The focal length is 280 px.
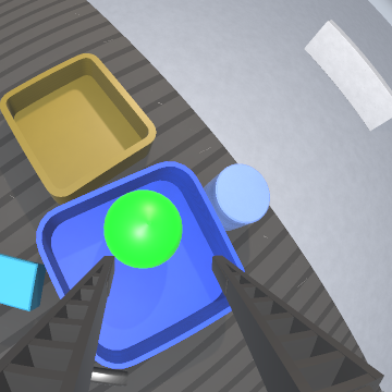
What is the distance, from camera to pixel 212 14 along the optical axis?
5.464 feet

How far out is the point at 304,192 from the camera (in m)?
1.476

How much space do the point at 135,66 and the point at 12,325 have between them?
1.057 ft

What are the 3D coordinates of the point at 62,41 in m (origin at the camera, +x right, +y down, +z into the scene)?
(-0.165, -0.201, 0.299)

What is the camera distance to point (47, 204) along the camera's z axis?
248 mm

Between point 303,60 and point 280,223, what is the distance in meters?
1.923

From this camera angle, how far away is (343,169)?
162.9 centimetres

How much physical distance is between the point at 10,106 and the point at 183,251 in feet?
0.767

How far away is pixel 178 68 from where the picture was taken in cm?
144.1

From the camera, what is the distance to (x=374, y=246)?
1.568m

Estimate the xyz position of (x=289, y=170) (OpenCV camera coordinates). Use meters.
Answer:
(0.512, -0.136, 1.481)

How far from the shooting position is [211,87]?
1.469 meters

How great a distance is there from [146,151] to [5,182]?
0.487ft

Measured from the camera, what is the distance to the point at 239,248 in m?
0.297

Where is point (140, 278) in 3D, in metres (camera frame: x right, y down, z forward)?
(-0.052, 0.078, 0.256)

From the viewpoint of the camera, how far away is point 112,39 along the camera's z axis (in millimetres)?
320
